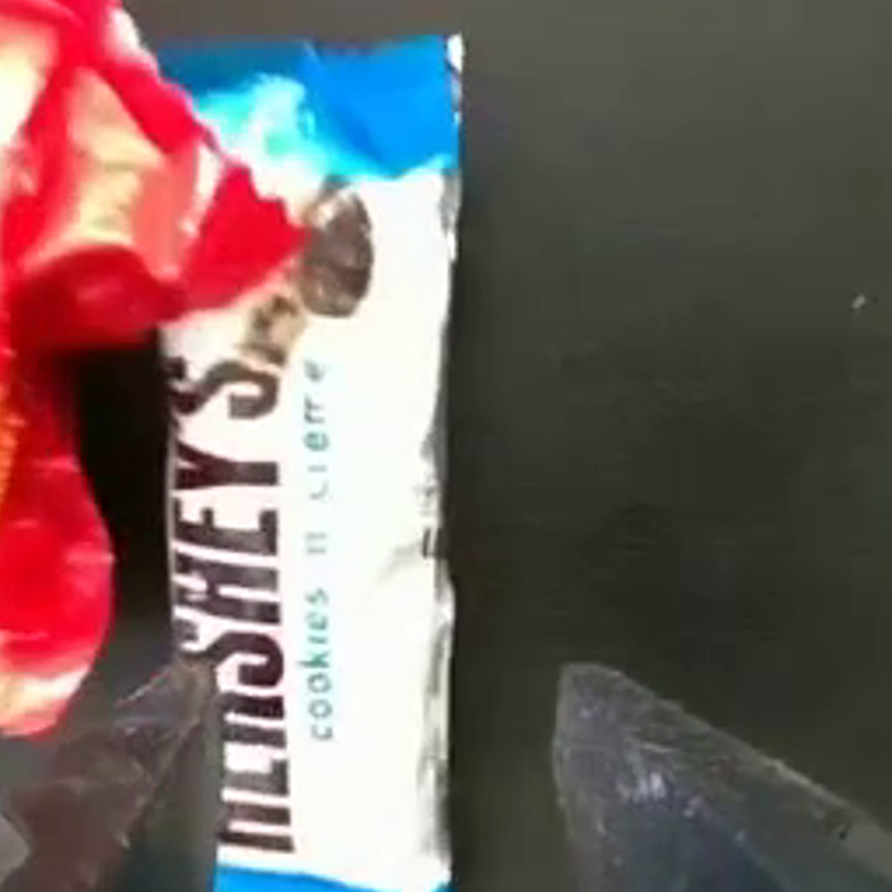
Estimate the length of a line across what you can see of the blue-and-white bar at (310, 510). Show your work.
True size ≈ 2.7 cm
Opposite edges: (169, 510), (442, 510)
Size in pixels = 442 − 169 = 273 px
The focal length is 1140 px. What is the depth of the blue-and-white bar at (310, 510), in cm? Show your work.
Distance = focal length × true size ÷ size in pixels = 1140 × 2.7 ÷ 273 = 11.3 cm
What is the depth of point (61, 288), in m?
0.102
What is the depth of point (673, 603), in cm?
11.5
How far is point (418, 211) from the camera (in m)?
0.105
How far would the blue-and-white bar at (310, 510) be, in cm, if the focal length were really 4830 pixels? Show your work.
Distance = focal length × true size ÷ size in pixels = 4830 × 2.7 ÷ 273 = 47.8 cm
